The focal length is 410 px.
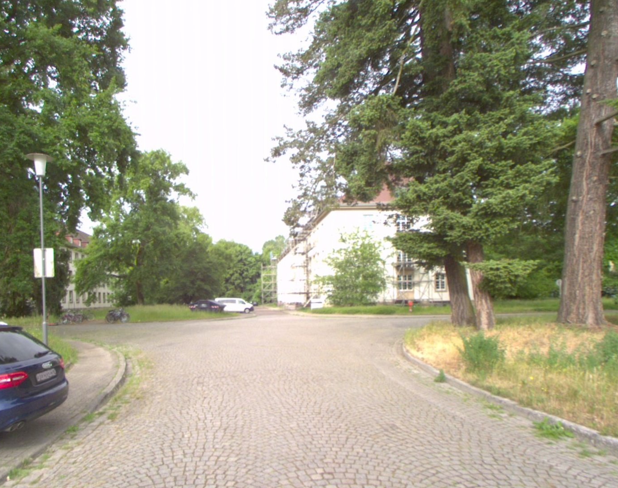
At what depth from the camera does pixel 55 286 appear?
35195 mm

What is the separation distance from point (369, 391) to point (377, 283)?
1394 inches

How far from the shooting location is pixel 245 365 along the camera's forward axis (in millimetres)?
10075

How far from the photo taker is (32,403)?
160 inches

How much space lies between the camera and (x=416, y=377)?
8.90 meters

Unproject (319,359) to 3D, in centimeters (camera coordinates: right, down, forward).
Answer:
(24, 319, 1110)

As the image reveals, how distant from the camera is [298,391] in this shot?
7179mm

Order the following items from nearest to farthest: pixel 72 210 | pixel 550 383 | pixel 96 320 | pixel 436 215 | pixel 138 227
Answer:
pixel 550 383, pixel 436 215, pixel 72 210, pixel 96 320, pixel 138 227

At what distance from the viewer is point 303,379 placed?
8.26m

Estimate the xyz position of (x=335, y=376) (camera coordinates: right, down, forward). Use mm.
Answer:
(540, 2889, 8744)

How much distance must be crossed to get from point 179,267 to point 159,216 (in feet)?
41.4

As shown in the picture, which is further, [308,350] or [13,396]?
[308,350]

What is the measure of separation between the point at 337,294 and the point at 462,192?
30.0 metres

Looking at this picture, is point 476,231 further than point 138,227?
No

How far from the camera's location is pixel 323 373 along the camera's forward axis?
352 inches

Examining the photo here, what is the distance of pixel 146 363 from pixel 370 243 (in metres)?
33.6

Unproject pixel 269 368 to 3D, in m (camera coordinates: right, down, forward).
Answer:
(-1.00, 3.02, 9.61)

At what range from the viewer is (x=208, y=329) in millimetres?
22030

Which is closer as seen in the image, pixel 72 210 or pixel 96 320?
pixel 72 210

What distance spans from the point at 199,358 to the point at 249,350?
2.10m

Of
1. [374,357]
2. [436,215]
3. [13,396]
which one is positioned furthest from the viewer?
[436,215]

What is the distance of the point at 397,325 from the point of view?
23.8 meters

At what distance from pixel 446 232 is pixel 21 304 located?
1578 inches
